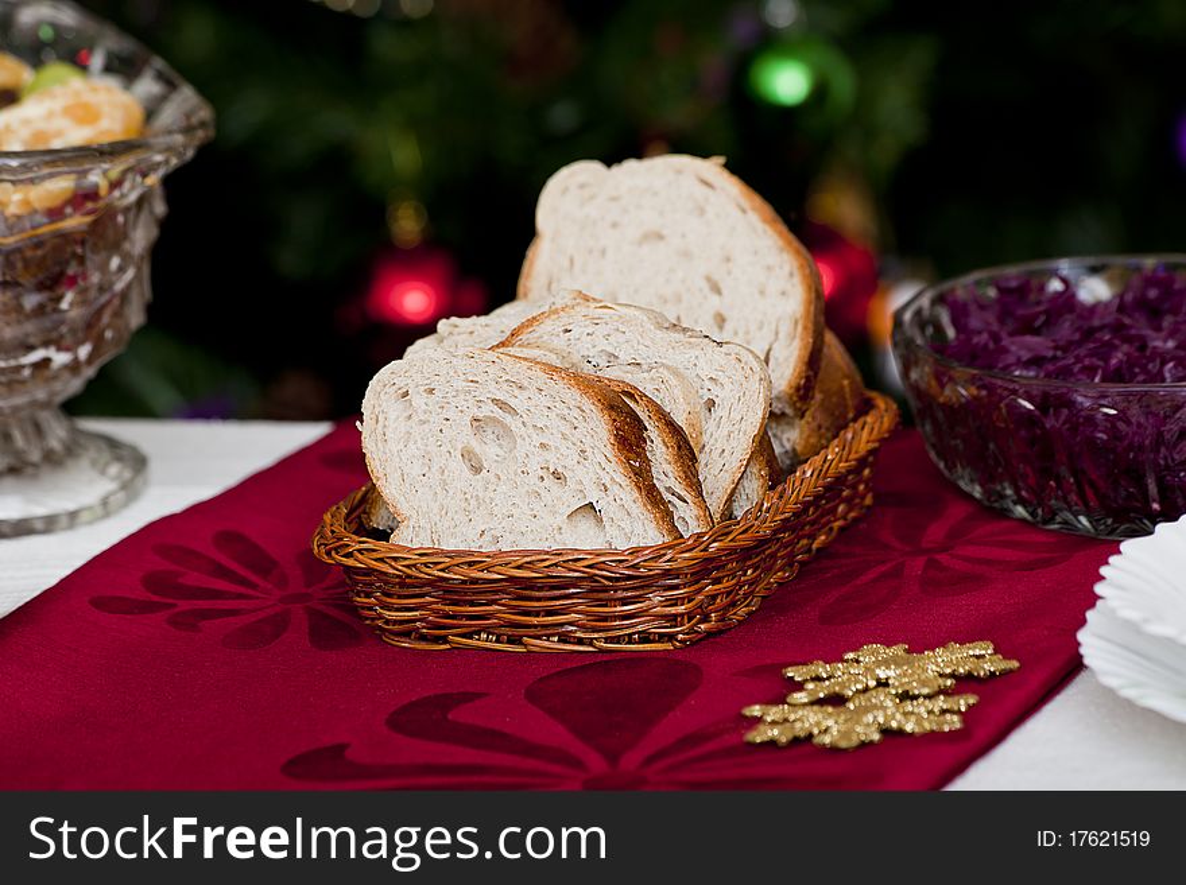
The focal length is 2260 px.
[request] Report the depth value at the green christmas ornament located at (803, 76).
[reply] roughly 121.6 centimeters
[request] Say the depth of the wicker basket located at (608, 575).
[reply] roughly 79.5 centimeters
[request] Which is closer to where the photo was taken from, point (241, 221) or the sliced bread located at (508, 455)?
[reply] the sliced bread located at (508, 455)
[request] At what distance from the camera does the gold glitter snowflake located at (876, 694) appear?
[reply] roughly 76.5 centimeters
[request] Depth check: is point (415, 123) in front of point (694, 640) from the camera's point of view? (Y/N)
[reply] N
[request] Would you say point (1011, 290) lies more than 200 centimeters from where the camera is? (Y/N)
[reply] N
